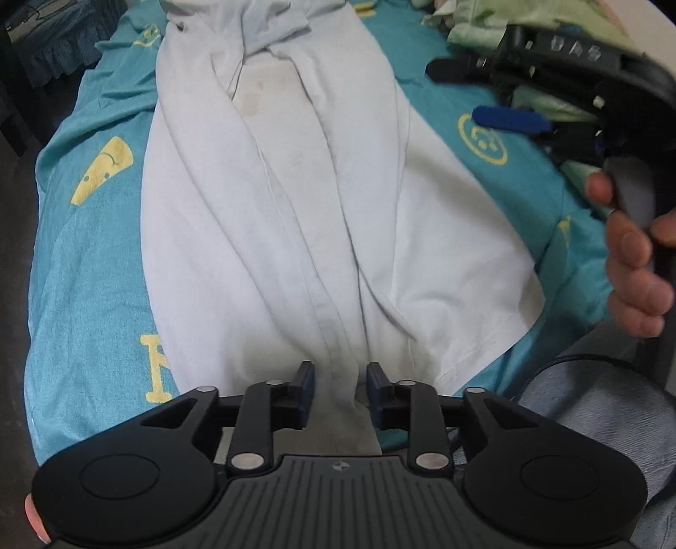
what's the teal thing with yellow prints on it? a bed sheet
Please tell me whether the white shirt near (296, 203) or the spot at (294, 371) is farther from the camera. The white shirt near (296, 203)
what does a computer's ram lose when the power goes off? the data stored in it
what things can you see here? a white garment, a teal sheet with yellow prints, a black gripper, a hand holding a black device, and some grey fabric.
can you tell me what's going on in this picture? a black gripper is over a white garment laid out on a teal printed sheet, while a hand holds another black device off to the right.
